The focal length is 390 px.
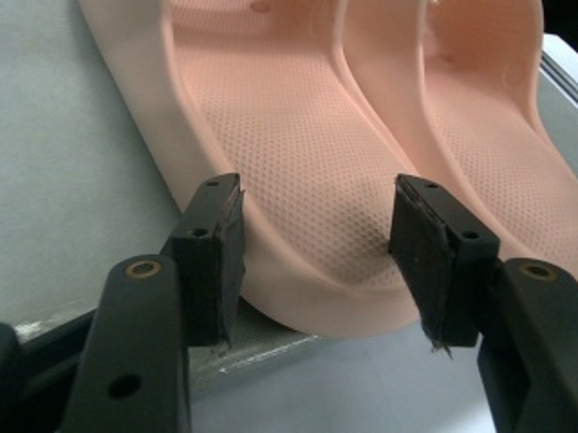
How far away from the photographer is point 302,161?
135mm

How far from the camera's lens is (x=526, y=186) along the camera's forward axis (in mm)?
174

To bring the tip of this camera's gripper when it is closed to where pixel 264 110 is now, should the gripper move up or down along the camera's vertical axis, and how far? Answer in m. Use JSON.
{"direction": "up", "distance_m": 0.037}

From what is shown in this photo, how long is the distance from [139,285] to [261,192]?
0.059 metres

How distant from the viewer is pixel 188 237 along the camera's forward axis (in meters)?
0.075

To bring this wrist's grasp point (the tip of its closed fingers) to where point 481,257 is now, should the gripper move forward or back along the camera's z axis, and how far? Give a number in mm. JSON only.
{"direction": "back", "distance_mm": 32}

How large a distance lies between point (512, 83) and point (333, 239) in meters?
0.180

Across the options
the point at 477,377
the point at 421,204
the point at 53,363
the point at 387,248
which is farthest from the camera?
the point at 477,377

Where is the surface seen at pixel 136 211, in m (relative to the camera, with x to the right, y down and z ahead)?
(-0.051, -0.002, 0.131)

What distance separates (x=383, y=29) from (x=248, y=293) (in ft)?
0.476

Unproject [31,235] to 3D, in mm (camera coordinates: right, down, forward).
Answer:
(-76, 6, 115)

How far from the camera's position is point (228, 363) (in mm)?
115

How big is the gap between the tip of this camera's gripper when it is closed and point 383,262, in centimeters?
2.9

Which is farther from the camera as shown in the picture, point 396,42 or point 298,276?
point 396,42

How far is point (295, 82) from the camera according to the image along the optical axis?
0.565 feet

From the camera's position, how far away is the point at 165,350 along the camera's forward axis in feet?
0.179

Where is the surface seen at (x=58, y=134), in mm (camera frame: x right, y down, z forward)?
(-81, -29, 138)

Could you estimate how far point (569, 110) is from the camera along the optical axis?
326 millimetres

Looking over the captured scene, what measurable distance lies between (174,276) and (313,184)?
68mm

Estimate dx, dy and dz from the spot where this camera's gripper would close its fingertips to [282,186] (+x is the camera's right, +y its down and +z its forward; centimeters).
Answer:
(-0.8, -0.5, 1.7)

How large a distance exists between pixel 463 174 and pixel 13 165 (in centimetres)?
16.9

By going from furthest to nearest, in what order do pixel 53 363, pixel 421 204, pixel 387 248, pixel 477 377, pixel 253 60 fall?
pixel 253 60
pixel 477 377
pixel 387 248
pixel 421 204
pixel 53 363

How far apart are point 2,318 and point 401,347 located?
123mm

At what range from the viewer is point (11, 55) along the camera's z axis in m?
0.151

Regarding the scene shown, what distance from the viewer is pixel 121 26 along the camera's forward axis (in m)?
0.135

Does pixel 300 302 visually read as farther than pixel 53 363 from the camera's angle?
Yes

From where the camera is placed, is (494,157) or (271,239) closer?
(271,239)
